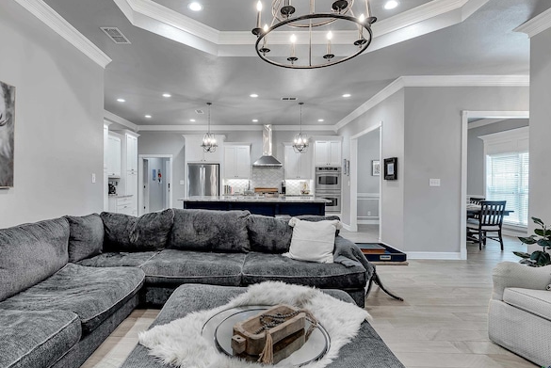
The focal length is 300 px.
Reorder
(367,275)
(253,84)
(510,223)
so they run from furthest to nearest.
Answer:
(510,223) > (253,84) > (367,275)

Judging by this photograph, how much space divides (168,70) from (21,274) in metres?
3.30

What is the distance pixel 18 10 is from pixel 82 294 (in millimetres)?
2561

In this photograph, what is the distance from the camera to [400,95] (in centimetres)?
484

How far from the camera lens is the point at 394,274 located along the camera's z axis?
155 inches

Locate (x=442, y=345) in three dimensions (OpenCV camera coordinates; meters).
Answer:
(1.23, 1.19, 2.24)

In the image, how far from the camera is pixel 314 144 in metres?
8.21

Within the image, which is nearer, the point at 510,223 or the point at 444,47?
the point at 444,47

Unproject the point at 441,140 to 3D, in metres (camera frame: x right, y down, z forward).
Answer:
(2.57, -0.68, 4.70)

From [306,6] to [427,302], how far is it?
329 centimetres

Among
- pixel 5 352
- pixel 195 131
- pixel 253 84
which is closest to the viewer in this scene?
pixel 5 352

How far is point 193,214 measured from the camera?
3313mm

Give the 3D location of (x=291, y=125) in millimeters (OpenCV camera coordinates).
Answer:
(449, -1660, 8499)

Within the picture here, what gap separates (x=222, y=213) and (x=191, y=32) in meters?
2.17

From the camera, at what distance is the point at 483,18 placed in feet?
9.89

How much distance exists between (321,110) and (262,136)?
226 centimetres

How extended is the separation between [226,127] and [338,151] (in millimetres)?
3188

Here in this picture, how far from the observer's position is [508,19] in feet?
9.95

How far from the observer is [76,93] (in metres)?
3.51

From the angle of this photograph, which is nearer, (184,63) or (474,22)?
(474,22)

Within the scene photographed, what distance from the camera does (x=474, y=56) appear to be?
3933 mm

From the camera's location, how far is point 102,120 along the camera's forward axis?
13.5ft

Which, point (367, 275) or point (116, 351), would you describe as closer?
point (116, 351)
